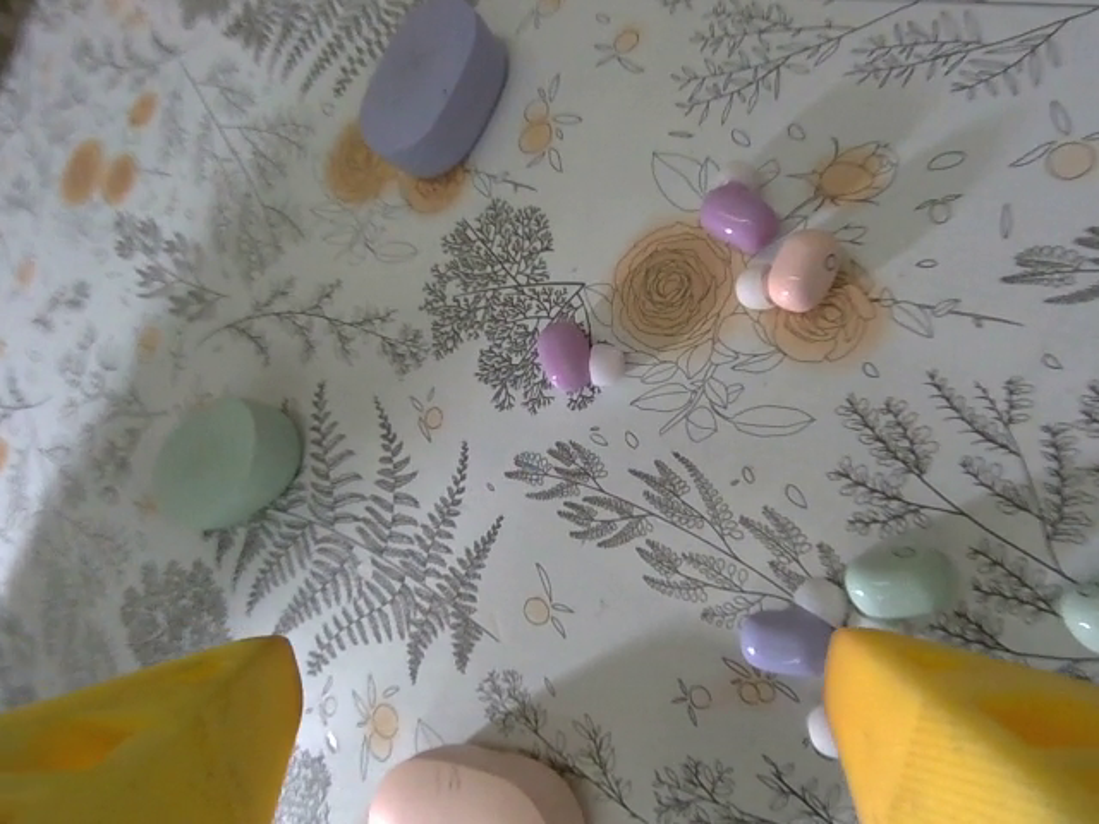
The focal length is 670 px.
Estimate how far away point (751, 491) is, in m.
0.18
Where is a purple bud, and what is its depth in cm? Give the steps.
Location: (739, 217)
Edge pixels: (711, 189), (766, 244)
Span in the image = √((766 - 711)² + (244 - 189)²) = 78 px
Real span ≈ 2.1 cm
Depth = focal length × real span / span in the image = 670 × 2.1 / 78 = 18.0 cm
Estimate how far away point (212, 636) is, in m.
0.26
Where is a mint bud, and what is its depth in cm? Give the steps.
Location: (900, 579)
Edge pixels: (900, 546), (900, 620)
Span in the image = 620 - 546 = 74 px
Real span ≈ 1.6 cm
Depth = focal length × real span / span in the image = 670 × 1.6 / 74 = 14.5 cm
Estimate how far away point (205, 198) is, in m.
0.31
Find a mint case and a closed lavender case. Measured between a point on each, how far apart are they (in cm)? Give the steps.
Mint case: pixel (227, 466), depth ≈ 23.5 cm
Closed lavender case: pixel (433, 84), depth ≈ 22.1 cm
Gap across the image ≈ 14.8 cm
Depth gap = 23.5 - 22.1 = 1.4 cm
Distance = √(gap across the image² + depth gap²) = √(14.8² + 1.4²) = 14.9 cm
